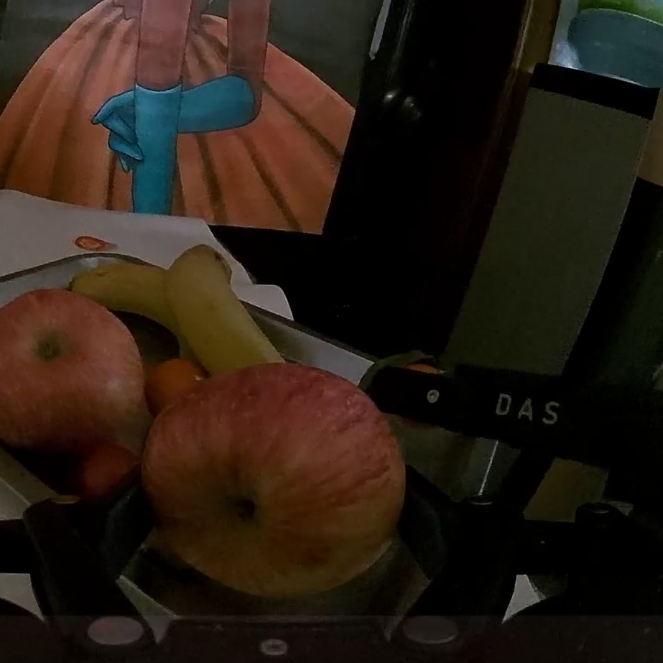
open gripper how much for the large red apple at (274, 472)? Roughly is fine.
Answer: Roughly 6 centimeters
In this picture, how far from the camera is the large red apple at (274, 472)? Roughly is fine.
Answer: Roughly 11 centimeters
